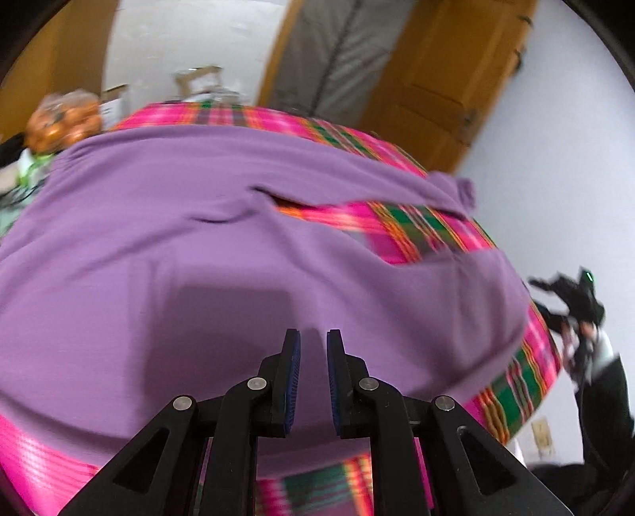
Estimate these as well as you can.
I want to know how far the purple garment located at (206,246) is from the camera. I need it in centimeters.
17.0
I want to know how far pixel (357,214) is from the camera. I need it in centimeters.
27.9
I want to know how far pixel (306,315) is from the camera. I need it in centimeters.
16.1
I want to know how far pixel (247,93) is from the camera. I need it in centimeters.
104.8
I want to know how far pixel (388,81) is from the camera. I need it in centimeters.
126.1
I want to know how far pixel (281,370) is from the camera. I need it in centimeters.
8.5
